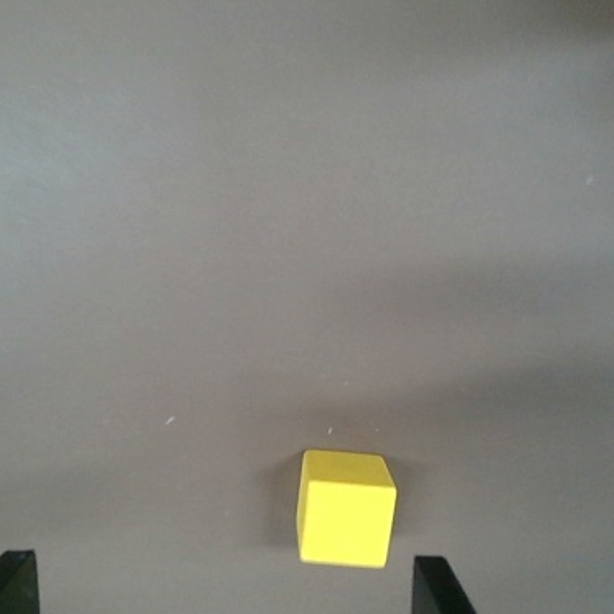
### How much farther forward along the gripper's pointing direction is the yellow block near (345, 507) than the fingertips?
Estimated 186mm.

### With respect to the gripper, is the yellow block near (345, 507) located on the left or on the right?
Going by the photo, right.

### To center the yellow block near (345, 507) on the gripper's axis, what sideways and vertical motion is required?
Move the gripper 53mm to the right and 56mm down.

